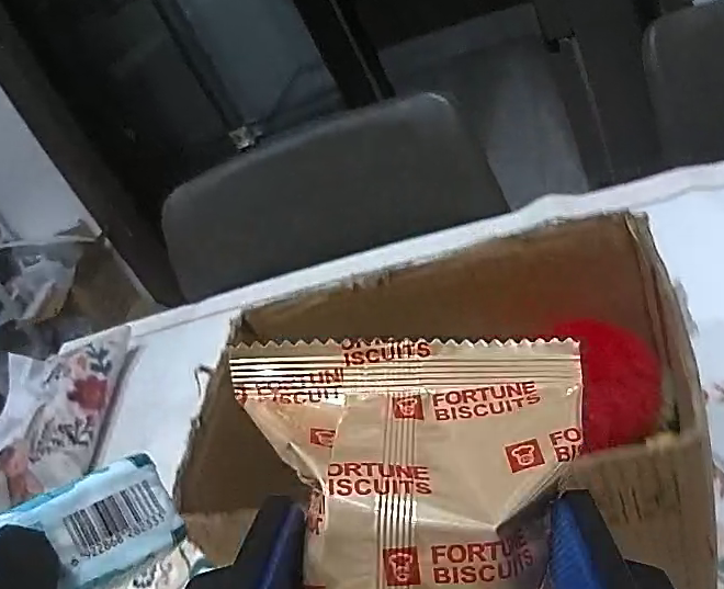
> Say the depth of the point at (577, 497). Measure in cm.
About 10.7 centimetres from the camera.
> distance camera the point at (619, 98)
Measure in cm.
Around 157.6 centimetres.
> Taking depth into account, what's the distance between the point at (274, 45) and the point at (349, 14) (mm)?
193 millimetres
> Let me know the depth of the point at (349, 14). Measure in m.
Looks like 1.436 metres.
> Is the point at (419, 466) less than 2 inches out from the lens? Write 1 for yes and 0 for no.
0
